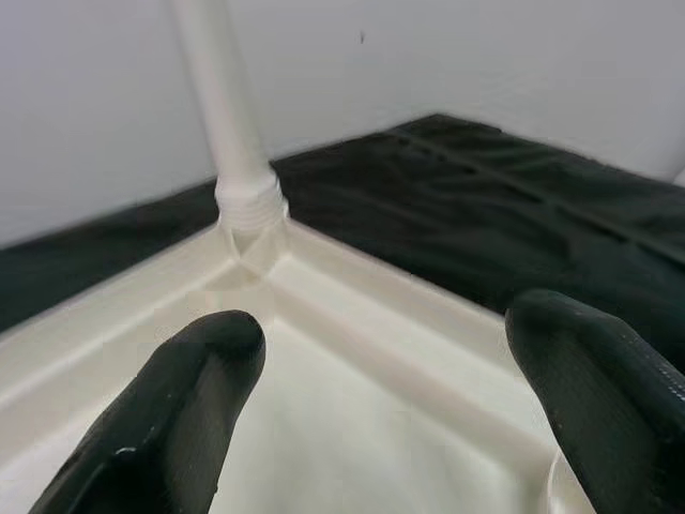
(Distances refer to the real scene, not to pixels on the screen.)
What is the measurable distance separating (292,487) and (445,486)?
64 millimetres

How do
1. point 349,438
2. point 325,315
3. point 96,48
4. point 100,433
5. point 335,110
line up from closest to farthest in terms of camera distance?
point 100,433 < point 349,438 < point 325,315 < point 96,48 < point 335,110

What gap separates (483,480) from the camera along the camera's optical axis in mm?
179

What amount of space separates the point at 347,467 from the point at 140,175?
0.352m

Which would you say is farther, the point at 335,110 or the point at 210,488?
the point at 335,110

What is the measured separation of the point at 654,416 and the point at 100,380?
0.240m

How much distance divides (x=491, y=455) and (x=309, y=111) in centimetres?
40.0

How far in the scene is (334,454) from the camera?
0.195m

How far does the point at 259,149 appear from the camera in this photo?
29.9 cm

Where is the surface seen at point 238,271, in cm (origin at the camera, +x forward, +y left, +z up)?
(29.0, 7.0, -0.9)

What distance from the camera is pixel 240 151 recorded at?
0.956 feet

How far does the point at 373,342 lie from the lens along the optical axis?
24.4 centimetres

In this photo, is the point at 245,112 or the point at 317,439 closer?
the point at 317,439

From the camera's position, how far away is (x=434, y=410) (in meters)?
0.209

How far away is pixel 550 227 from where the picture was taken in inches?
13.14

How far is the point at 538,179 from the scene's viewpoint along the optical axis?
0.404m

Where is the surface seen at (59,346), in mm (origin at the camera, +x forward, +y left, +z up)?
(225, 147, -46)

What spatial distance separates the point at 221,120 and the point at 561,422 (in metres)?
0.260

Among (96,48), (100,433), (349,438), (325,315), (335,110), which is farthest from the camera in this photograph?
(335,110)

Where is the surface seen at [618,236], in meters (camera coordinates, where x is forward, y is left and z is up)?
(0.322, -0.204, 0.016)

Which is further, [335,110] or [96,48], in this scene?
[335,110]

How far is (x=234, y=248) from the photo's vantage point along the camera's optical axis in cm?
30.0
